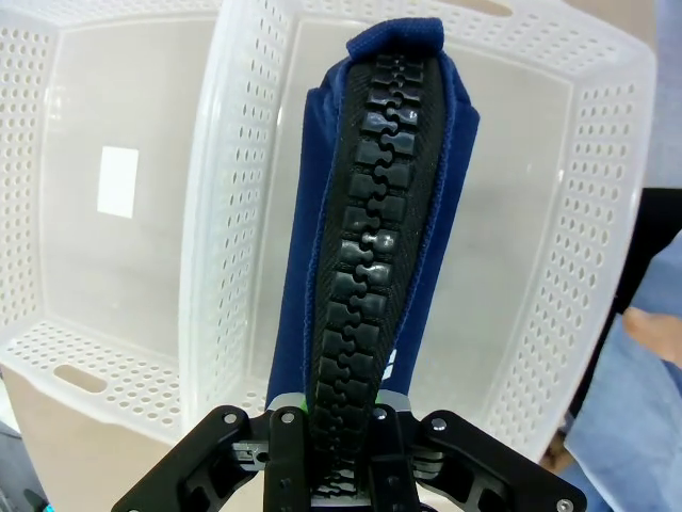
If I'm looking through this camera, how far away is pixel (x=514, y=176)? It's about 22.3 cm away.
how much further is pixel (x=32, y=252) than the pouch at (x=362, y=245) from the cam It's 18.0 cm farther away.
Please compute the straight-line distance between the pouch at (x=362, y=245) and pixel (x=466, y=338). Around 19.3 cm.
distance camera pixel (x=481, y=374) About 25.7 cm from the camera.
How far from the camera would you say pixel (x=386, y=149) is? Looks like 8.3 cm.
Can you tell how far pixel (x=466, y=338) is from the camera? I'd say 25.3 cm.
